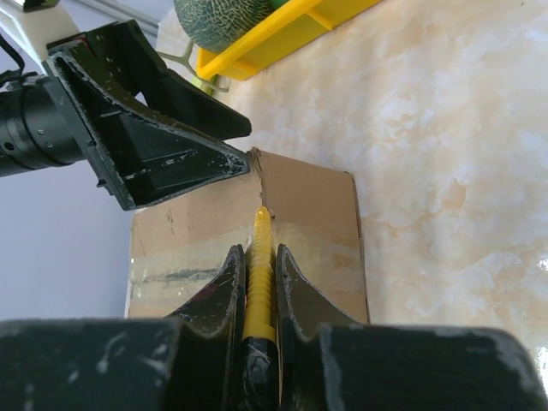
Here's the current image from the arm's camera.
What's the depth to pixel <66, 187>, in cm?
71.4 cm
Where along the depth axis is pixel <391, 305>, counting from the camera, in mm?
257 mm
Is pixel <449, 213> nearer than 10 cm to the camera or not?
no
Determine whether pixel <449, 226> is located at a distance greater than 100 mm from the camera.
yes
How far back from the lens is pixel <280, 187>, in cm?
23.5 cm
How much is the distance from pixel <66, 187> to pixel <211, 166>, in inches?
25.2 in
